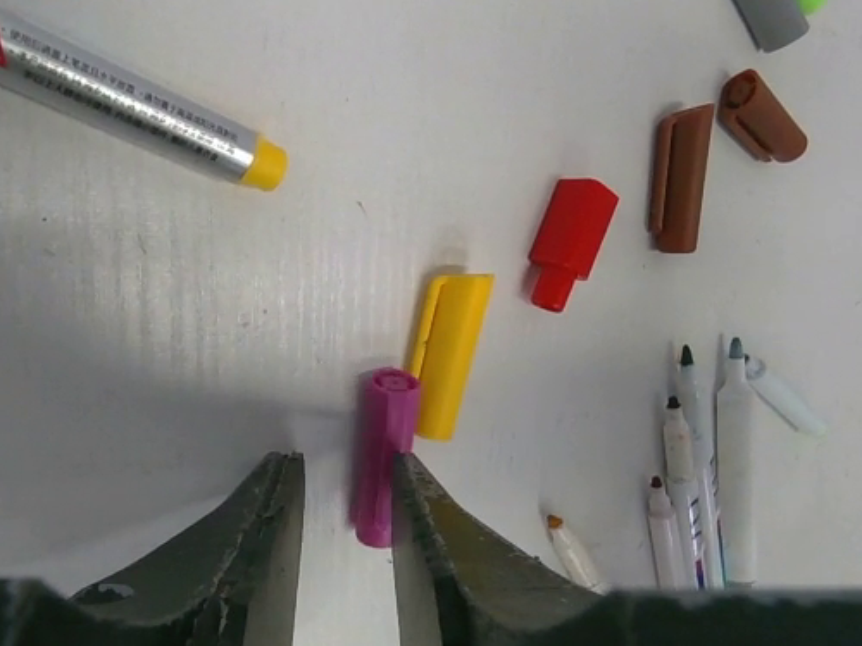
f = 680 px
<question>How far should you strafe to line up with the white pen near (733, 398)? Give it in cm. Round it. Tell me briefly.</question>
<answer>14 cm to the right, roughly.</answer>
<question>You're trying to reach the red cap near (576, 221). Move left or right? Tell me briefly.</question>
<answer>Confirmed: right.</answer>
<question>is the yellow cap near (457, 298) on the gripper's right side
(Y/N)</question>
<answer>Y</answer>
